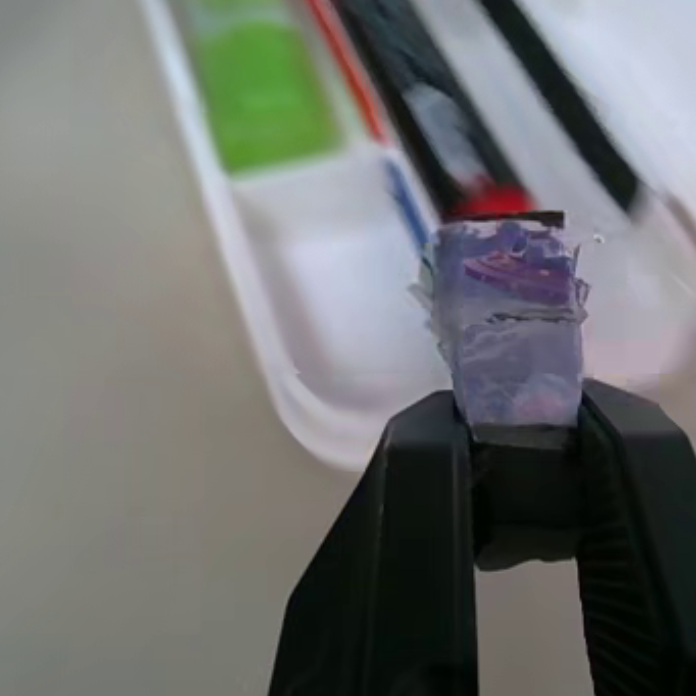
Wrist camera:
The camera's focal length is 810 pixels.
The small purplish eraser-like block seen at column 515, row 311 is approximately 0.7 inches in width.
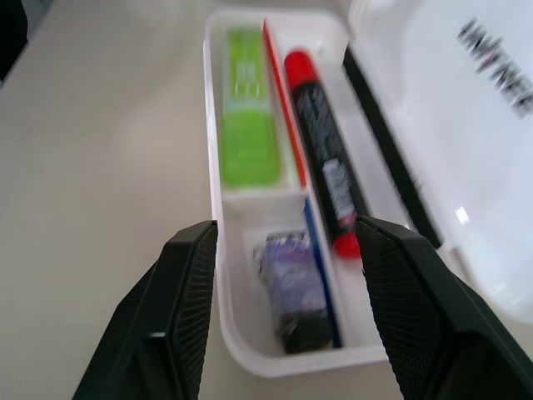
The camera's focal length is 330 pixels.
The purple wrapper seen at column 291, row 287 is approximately 0.9 inches in width.
